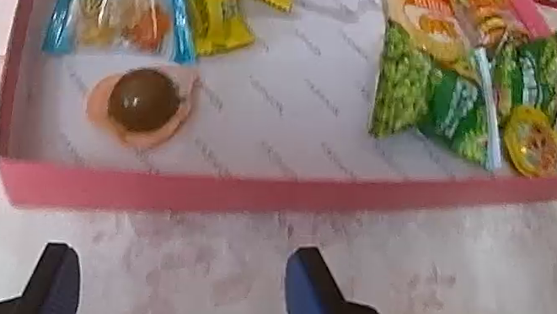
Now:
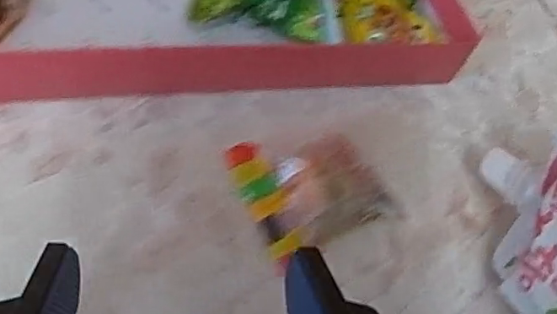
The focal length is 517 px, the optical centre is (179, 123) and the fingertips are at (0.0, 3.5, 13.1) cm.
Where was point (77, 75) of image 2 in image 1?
[268, 199]
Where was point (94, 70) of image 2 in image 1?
[289, 196]
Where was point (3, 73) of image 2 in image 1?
[194, 193]
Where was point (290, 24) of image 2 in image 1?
[458, 142]
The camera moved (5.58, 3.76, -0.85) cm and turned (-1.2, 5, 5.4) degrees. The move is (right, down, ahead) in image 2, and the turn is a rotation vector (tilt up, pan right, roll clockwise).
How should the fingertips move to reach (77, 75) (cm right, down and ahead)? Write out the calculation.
Same point in image 1: (268, 199)
Lens distortion: small
Corrected for the turn = (268, 199) rotated by (1.2, -5, -5.4) degrees = (228, 181)
Shift in x = 228 - 77 = 151 px
Pixels from centre = 228 - 179 = 49 px
Depth = (focal length · move right - pixels from centre · move ahead) / shift = (517 · 5.58 - 49 · (-0.85)) / 151 = (2884.86 - (-41.65)) / 151 = 2926.51 / 151 = 19.4 cm
Right of the camera = (x - centre x) · depth / focal length = (77 - 179) · 19.4 / 517 = -3.8 cm
Down from the camera = (y - centre y) · depth / focal length = (75 - 123) · 19.4 / 517 = -1.8 cm
Offset = (right, down, depth) - fingertips = (-3.8, -1.8, 19.4) - (0.0, 3.5, 13.1) = (-3.8, -5.3, 6.3) cm
Is that point where the fingertips would close? no
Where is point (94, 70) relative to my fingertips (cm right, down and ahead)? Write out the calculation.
Same point in image 1: (289, 196)
Lens distortion: small
Corrected for the turn = (289, 196) rotated by (1.2, -5, -5.4) degrees = (248, 176)
Shift in x = 248 - 94 = 154 px
Pixels from centre = 248 - 179 = 69 px
Depth = (focal length · move right - pixels from centre · move ahead) / shift = (517 · 5.58 - 69 · (-0.85)) / 154 = (2884.86 - (-58.65)) / 154 = 2943.51 / 154 = 19.1 cm
Right of the camera = (x - centre x) · depth / focal length = (94 - 179) · 19.1 / 517 = -3.1 cm
Down from the camera = (y - centre y) · depth / focal length = (70 - 123) · 19.1 / 517 = -2.0 cm
Offset = (right, down, depth) - fingertips = (-3.1, -2.0, 19.1) - (0.0, 3.5, 13.1) = (-3.1, -5.5, 6.0) cm
Is that point where the fingertips would close? no
